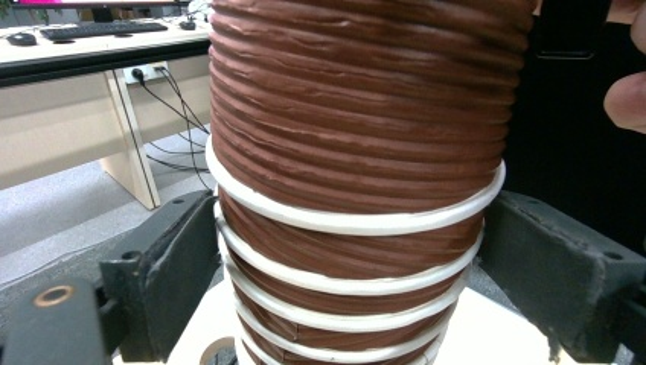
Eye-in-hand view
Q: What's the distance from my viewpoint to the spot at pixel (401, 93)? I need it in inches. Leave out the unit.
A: 2.1
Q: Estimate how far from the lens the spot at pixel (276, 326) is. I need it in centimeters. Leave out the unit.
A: 7.9
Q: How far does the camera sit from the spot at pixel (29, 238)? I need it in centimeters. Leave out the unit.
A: 132.5
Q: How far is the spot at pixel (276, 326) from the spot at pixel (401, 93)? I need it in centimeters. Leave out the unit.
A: 6.0
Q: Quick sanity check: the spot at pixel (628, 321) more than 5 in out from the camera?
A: no
